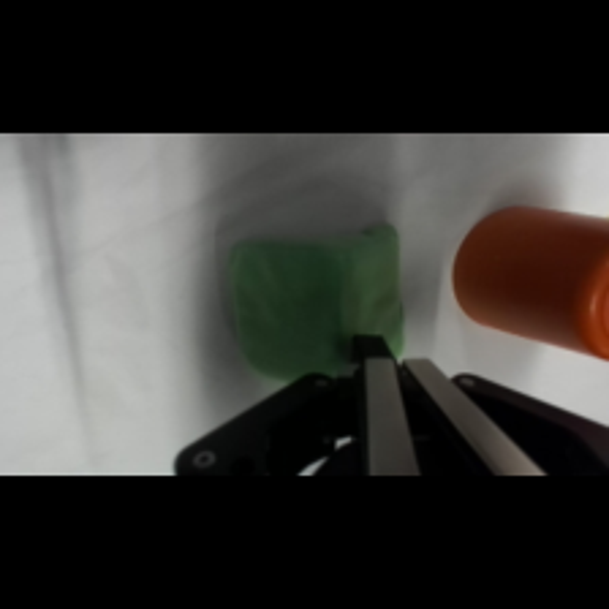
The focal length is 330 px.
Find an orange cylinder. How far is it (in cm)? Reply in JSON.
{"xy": [534, 284], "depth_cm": 15.7}
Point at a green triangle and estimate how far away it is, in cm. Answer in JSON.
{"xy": [316, 305], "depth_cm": 15.9}
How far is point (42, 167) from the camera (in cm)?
17.0
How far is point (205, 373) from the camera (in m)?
0.207
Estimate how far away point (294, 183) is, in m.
0.187
